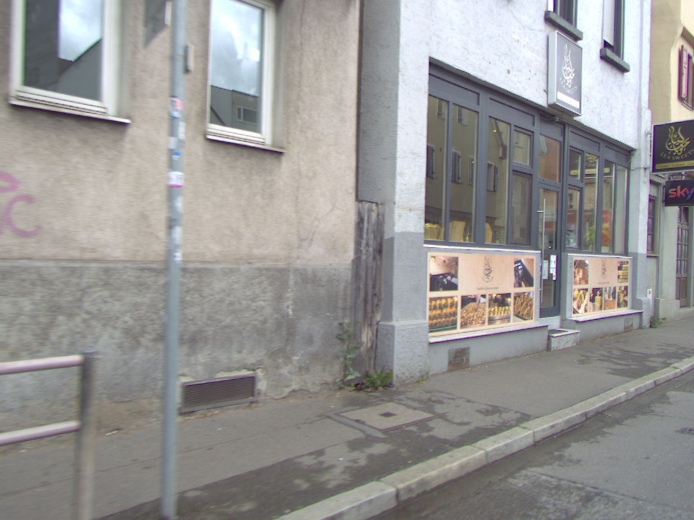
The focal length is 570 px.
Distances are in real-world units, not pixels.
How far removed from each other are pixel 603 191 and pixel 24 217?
10.4 meters

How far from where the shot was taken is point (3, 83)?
352 centimetres

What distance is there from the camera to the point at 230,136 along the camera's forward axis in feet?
16.5

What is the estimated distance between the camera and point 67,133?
3.84 meters

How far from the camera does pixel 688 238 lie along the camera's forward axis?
15.3 meters

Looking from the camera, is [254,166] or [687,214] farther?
[687,214]

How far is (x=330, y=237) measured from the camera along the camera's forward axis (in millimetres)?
5723

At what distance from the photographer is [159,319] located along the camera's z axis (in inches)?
172

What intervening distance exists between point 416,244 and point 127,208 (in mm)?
3451

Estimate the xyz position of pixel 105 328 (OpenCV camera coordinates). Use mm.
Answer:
(-1774, 483, 4033)

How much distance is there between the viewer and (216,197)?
4772 mm

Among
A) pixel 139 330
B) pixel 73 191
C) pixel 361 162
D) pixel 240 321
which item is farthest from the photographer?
pixel 361 162

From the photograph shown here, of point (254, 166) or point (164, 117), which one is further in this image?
point (254, 166)

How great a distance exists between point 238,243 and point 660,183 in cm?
1184

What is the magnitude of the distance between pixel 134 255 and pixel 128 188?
50 centimetres

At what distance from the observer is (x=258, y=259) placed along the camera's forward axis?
508cm

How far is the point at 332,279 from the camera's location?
5.75 metres

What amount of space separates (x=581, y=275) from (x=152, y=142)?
8263mm

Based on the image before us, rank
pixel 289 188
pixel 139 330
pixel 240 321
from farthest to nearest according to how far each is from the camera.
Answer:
pixel 289 188
pixel 240 321
pixel 139 330

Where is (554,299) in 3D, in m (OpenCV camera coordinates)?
(3.51, 0.64, 10.22)

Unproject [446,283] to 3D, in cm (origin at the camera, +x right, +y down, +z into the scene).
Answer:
(121, 28, 724)

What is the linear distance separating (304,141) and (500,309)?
421 centimetres

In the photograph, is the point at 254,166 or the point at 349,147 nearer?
the point at 254,166
